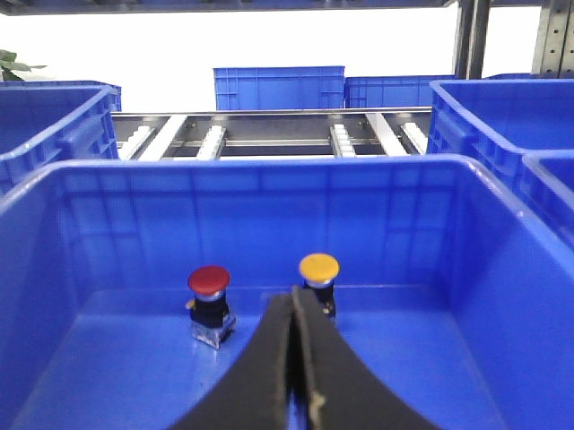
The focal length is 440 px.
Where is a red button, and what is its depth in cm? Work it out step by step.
Position in the image: (208, 279)
Edges: (188, 280), (230, 280)
Span in pixels = 230 - 188 = 42 px
Real span ~ 3.7 cm
Distance = focal length * real span / span in pixels = 440 * 3.7 / 42 = 38.8 cm
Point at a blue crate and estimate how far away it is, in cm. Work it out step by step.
Position in the image: (262, 89)
Edges: (216, 89), (344, 87)
Span in pixels = sqrt((344 - 216)**2 + (89 - 87)**2) = 128 px
Real span ~ 38.4 cm
Distance = focal length * real span / span in pixels = 440 * 38.4 / 128 = 132.0 cm
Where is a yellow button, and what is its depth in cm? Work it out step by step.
Position in the image: (317, 268)
Edges: (300, 268), (338, 268)
Span in pixels = 338 - 300 = 38 px
Real span ~ 3.6 cm
Distance = focal length * real span / span in pixels = 440 * 3.6 / 38 = 41.7 cm
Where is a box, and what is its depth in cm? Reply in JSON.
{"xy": [34, 139], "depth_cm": 49.5}
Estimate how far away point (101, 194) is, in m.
0.440
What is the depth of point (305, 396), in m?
0.080
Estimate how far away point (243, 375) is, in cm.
7.7
